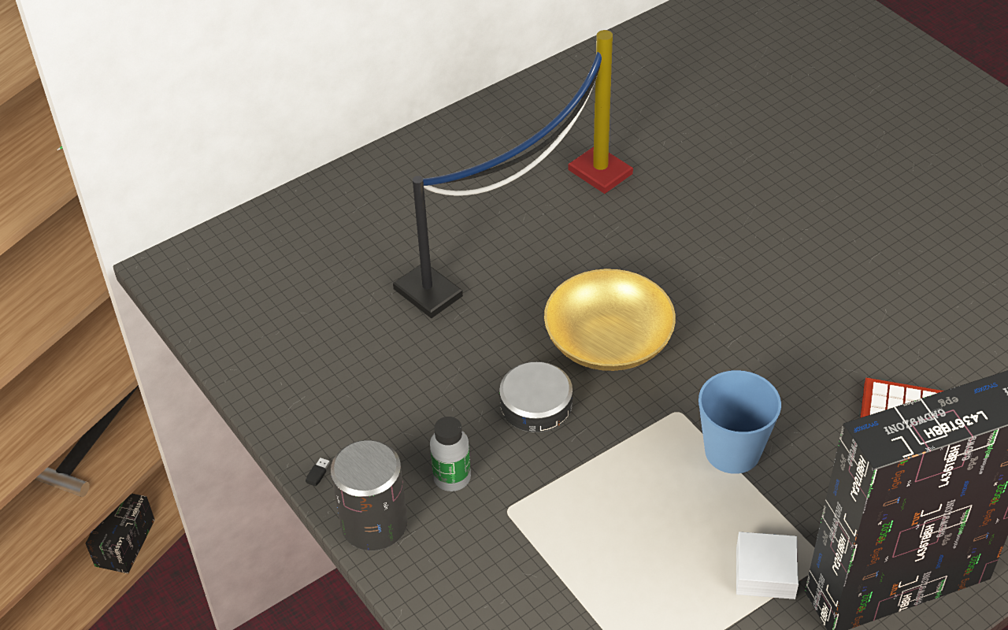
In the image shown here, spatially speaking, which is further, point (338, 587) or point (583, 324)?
point (338, 587)

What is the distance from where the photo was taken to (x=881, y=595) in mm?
1544

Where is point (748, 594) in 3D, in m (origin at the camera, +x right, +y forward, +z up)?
(0.259, 1.601, -0.296)

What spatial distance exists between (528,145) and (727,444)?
47.2 cm

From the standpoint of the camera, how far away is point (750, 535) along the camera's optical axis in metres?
1.619

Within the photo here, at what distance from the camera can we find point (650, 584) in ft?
5.302

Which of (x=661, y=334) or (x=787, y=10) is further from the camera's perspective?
(x=787, y=10)

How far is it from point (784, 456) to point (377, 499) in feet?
1.563

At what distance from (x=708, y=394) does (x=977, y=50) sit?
2307mm

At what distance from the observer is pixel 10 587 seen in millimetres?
2447

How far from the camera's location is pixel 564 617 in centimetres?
159.3

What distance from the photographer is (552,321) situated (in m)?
1.841

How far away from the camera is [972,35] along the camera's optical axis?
3718 mm

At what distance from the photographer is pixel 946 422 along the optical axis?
54.66 inches

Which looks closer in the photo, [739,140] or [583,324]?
[583,324]

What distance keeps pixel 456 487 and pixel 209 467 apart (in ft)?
2.461

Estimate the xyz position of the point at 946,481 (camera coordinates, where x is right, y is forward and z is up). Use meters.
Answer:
(0.415, 1.419, -0.156)

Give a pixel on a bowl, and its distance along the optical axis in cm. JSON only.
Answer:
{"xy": [609, 319], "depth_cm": 186.9}

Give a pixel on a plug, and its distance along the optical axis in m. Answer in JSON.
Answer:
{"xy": [317, 472], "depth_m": 1.717}
